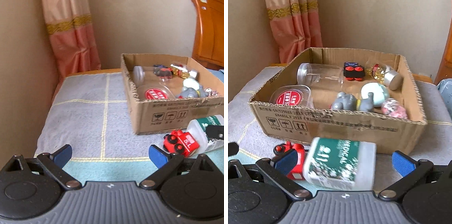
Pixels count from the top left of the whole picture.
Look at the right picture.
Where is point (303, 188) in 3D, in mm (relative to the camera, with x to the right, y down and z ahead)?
(-17, 36, 61)

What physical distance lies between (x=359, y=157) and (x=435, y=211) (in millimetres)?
134

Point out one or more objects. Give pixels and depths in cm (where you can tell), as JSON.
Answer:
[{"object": "cardboard box", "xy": [342, 127], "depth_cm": 18.5}, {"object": "clear jar", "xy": [321, 75]}, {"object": "red-lidded tub", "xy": [291, 96], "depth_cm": 23.6}]

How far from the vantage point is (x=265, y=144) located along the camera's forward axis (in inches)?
9.22

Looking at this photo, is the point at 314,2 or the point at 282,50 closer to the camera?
the point at 314,2

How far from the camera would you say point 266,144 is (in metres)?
0.234

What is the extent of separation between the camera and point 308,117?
18.6 cm

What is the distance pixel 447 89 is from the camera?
0.539 metres

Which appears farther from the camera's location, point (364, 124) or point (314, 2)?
point (314, 2)

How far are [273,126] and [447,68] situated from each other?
30.57 inches

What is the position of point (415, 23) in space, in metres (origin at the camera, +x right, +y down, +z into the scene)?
(0.424, -0.509, 0.647)

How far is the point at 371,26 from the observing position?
0.756 meters

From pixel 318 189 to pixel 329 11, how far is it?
93.2 cm

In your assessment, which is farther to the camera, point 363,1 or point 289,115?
point 363,1

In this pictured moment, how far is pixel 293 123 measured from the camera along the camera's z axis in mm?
202

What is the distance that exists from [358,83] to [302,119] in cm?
19.0

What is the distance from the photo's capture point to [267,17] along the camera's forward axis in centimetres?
56.7

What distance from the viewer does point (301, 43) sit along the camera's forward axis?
2.077ft
